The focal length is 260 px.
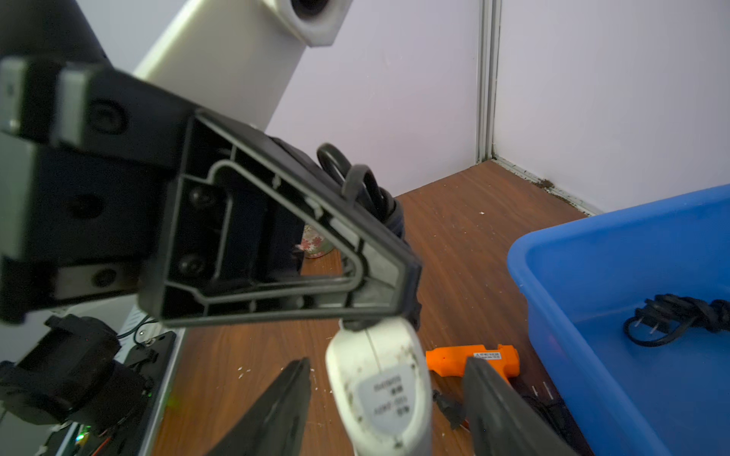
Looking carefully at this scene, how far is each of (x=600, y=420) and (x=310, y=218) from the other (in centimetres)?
27.0

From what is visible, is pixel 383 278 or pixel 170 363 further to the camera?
pixel 170 363

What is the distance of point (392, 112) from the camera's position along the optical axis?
57.3 centimetres

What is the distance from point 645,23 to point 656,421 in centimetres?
41.5

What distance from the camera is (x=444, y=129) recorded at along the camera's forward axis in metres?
0.636

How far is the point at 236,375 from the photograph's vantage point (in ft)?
1.230

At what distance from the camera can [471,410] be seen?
0.088 metres

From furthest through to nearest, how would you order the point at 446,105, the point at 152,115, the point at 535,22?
1. the point at 446,105
2. the point at 535,22
3. the point at 152,115

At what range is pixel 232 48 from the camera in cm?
9.1

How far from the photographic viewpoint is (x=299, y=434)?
0.084m

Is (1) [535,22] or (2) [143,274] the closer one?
(2) [143,274]

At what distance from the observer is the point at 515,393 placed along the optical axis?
2.96 inches

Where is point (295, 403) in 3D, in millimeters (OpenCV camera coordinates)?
(-25, 51, 80)

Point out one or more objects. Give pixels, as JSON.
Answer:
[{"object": "gun handle", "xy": [378, 406]}]

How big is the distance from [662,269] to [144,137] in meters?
0.440

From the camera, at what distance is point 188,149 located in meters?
0.078

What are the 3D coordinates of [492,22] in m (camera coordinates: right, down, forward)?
(0.237, -0.396, 0.524)

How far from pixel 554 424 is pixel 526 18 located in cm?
58.4
